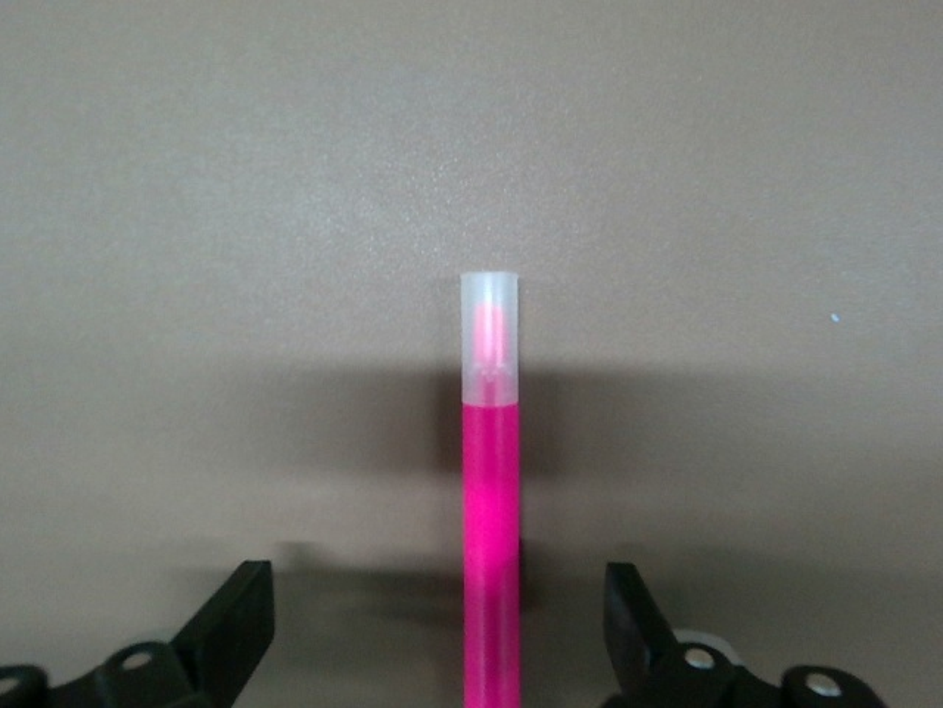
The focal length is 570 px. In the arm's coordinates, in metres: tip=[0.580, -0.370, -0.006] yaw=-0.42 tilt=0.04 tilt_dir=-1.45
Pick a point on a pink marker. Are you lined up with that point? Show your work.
Pink marker: at (491, 502)
Where the gripper would land: (440, 574)
Offset right in the image ≈ 0.015 m
Offset up in the image ≈ 0.025 m
Image right, in the arm's axes = (cos(yaw), sin(yaw)) = (cos(-0.42), sin(-0.42)) = (0.913, -0.408)
Image up, in the arm's axes = (-sin(yaw), cos(yaw)) = (0.408, 0.913)
Move = offset right × image right + offset up × image up = 0.015 × (0.913, -0.408) + 0.025 × (0.408, 0.913) = (0.024, 0.017) m
Goal = tip + move = (0.580, -0.370) + (0.024, 0.017) = (0.604, -0.353) m
Distance to move = √(0.024² + 0.017²) = 0.029 m
Lined up (within 0.02 m)? 0.029 ≥ 0.02, so no
